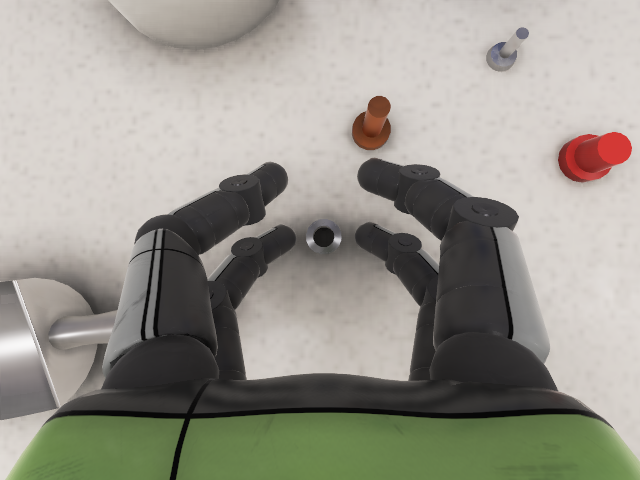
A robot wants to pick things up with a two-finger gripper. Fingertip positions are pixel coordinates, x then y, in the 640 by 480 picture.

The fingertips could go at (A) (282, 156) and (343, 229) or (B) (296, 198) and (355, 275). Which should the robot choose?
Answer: B

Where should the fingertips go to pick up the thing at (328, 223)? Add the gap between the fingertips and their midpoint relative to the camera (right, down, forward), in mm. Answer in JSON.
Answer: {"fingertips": [[292, 251], [354, 223]], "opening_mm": 42, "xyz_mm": [2, -1, 153]}

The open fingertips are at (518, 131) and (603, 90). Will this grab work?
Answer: No

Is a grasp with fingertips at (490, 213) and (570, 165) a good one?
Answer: No

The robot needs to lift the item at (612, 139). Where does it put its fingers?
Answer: [[568, 121], [601, 197]]

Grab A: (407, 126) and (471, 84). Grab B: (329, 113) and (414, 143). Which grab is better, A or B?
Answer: B

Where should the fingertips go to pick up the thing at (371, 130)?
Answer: [[344, 120], [398, 137]]

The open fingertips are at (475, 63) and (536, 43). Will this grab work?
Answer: Yes

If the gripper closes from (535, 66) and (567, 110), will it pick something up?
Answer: No

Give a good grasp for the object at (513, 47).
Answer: [[485, 38], [522, 67]]

